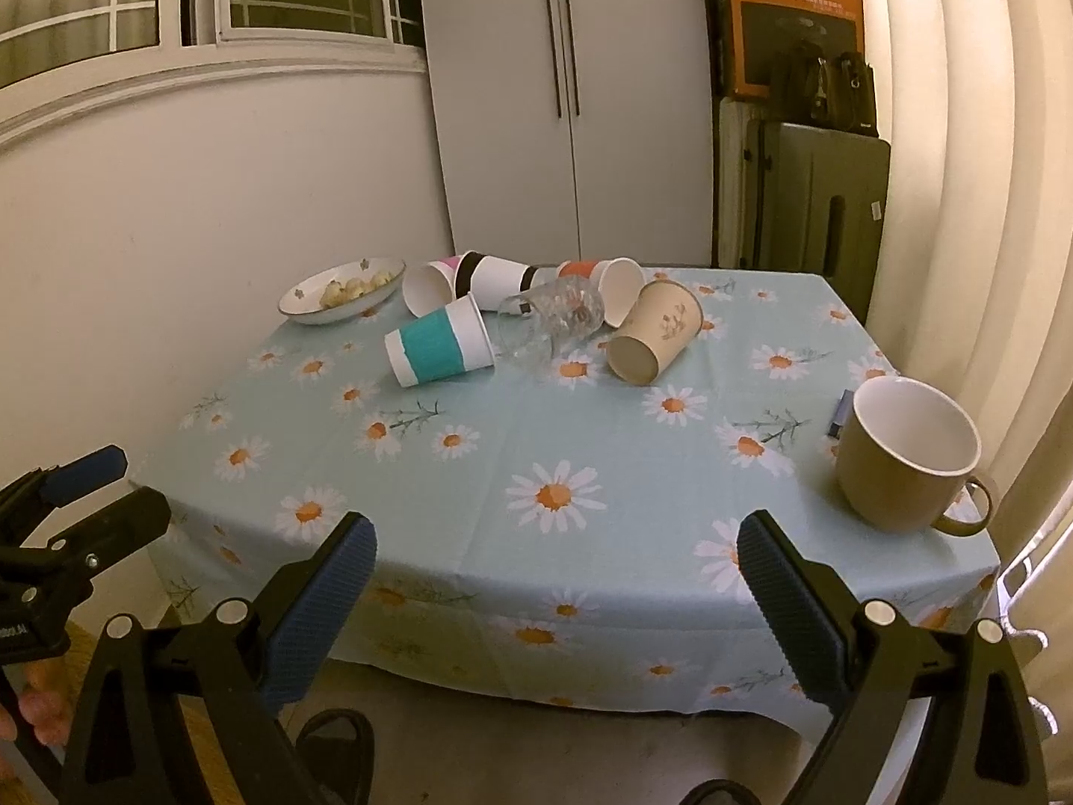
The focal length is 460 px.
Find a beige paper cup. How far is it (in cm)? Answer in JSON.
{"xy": [654, 342], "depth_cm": 37.2}
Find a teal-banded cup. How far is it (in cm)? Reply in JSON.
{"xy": [439, 350], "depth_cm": 40.0}
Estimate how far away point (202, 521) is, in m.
0.31
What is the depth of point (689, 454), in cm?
32.4
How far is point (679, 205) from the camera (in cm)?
152.3
